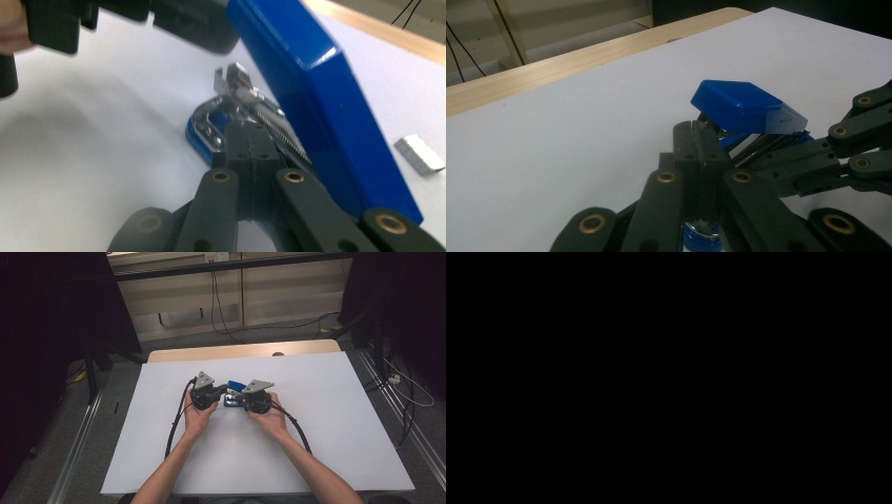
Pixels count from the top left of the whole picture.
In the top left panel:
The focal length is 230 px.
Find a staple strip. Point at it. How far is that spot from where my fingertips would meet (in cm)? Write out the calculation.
Where the fingertips would meet: at (241, 138), depth: about 11.2 cm
Staple strip: at (421, 154), depth: about 13.7 cm
Forward = object depth - fingertip depth = 13.7 - 11.2 = 2.5 cm
Right of the fingertips: about 11.1 cm
Down from the fingertips: about 1.1 cm
Total distance = sqrt(forward^2 + right^2 + down^2) = sqrt(2.5^2 + 11.1^2 + 1.1^2) = 11.4 cm
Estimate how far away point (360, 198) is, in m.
0.07
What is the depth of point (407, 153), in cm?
14.1
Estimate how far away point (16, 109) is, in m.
0.15
